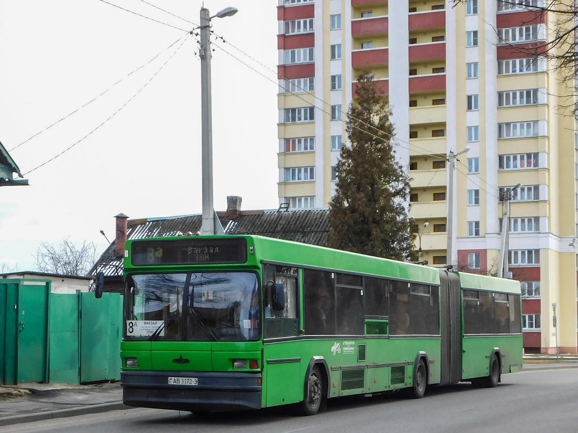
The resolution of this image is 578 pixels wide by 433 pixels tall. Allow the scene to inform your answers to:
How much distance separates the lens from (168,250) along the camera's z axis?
14.4 m

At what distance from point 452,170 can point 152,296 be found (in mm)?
24100

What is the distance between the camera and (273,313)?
1412 centimetres

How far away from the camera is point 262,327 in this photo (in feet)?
45.1

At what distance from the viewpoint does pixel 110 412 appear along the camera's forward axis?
54.2 feet

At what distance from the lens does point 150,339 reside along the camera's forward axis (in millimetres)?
14093

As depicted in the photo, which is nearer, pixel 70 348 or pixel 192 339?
pixel 192 339

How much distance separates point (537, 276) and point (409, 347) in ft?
179

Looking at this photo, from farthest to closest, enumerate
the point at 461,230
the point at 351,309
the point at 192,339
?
the point at 461,230
the point at 351,309
the point at 192,339

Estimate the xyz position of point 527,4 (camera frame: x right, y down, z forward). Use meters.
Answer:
(2.42, -2.16, 9.36)

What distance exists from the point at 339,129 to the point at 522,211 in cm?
1712

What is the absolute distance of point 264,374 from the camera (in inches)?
536

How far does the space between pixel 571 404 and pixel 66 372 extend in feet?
35.1

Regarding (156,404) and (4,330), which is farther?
(4,330)

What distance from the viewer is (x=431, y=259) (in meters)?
77.2

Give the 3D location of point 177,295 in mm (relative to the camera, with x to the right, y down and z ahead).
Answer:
(-1712, 1217, 14093)

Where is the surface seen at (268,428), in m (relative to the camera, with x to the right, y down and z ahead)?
(-0.30, 3.10, 13.33)

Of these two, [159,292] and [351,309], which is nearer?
[159,292]

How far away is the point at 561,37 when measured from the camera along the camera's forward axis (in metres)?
9.80

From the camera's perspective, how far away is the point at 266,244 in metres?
14.3

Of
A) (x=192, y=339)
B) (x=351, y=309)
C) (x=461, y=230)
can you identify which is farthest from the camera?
(x=461, y=230)

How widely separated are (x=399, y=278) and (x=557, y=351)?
134 ft

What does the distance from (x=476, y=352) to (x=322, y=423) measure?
35.4 ft
